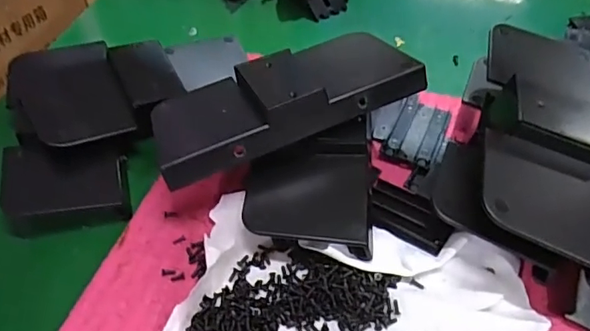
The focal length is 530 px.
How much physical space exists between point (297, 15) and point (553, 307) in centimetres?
31.0

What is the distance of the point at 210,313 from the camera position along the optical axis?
11.04 inches

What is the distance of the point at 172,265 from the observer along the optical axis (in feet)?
1.007

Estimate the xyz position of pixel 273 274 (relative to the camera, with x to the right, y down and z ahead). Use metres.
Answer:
(-0.012, 0.062, 0.301)

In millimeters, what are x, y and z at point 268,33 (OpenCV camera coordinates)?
(-23, -113, 455)

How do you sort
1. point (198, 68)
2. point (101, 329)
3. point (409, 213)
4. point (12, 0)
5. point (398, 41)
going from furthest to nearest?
point (12, 0) > point (398, 41) > point (198, 68) > point (409, 213) > point (101, 329)

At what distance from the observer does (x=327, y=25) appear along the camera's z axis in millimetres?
461

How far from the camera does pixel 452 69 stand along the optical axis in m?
0.423

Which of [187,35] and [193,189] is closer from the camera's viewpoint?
[193,189]

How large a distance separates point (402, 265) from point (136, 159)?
19.3 cm

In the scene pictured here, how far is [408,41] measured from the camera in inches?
17.55

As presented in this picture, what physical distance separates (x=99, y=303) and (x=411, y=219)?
0.610ft

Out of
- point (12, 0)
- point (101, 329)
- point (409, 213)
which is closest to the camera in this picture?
point (101, 329)

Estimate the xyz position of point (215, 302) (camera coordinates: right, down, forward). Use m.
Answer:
(-0.043, 0.075, 0.288)

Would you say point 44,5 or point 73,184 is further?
point 44,5

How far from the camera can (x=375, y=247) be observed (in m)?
0.298

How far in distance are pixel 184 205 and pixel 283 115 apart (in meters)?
0.089

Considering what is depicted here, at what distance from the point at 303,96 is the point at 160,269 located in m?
0.129

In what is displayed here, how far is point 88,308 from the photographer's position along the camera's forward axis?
0.960ft

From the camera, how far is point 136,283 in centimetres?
30.0

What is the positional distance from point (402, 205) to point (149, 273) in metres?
0.156

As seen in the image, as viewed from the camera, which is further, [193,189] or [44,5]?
[44,5]

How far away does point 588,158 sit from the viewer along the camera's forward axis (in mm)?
283
